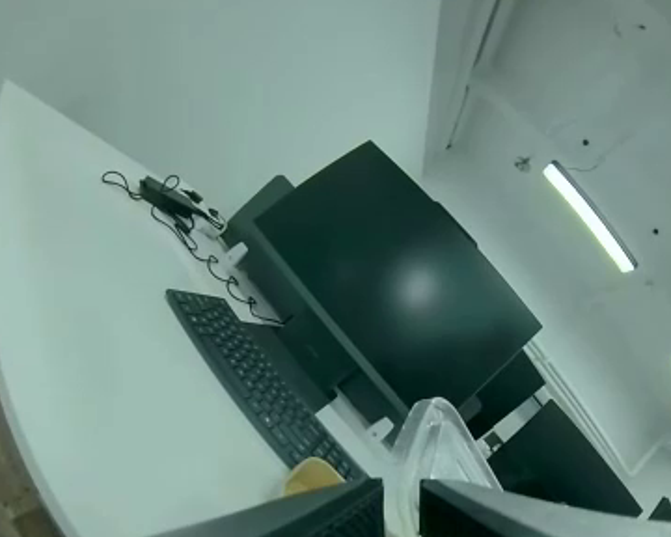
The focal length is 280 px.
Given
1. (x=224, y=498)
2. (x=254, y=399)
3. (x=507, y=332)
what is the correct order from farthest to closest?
(x=507, y=332), (x=254, y=399), (x=224, y=498)

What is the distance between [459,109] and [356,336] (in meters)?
3.350

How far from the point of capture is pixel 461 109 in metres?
2.897

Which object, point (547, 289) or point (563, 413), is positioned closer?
point (563, 413)

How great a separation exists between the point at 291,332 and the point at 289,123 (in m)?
1.553

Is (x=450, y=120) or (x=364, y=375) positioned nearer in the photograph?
(x=364, y=375)

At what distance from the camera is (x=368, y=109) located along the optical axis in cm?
205.6

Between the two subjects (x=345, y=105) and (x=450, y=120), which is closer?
(x=345, y=105)

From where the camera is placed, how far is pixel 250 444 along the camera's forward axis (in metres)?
0.275

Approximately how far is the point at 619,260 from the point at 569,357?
1.370 metres

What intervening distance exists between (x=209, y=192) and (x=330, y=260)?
1.455 m

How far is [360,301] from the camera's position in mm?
495

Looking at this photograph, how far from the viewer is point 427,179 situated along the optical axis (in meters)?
3.481

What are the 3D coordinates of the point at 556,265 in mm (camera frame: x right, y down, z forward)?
(2558, -159, 2720)

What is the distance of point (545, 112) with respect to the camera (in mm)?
2123

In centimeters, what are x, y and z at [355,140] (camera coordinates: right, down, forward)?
(12.9, -102.4, 226.2)

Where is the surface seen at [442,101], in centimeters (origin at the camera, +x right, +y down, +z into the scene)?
(95.7, -168.5, 255.6)

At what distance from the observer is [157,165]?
1.339 meters

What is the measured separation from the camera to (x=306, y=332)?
22.64 inches

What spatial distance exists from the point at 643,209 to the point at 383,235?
274.2 centimetres

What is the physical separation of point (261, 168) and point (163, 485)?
190.6 cm

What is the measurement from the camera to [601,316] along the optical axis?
92.52 inches

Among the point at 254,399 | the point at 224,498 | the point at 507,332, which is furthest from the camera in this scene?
the point at 507,332
